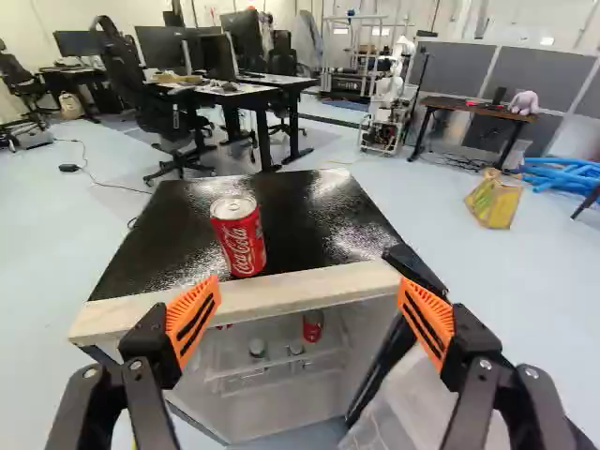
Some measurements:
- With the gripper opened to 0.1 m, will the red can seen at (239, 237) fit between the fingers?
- Yep
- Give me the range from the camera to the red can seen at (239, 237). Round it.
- It's 27 cm away.
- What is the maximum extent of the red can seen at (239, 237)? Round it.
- Around 11 cm long.
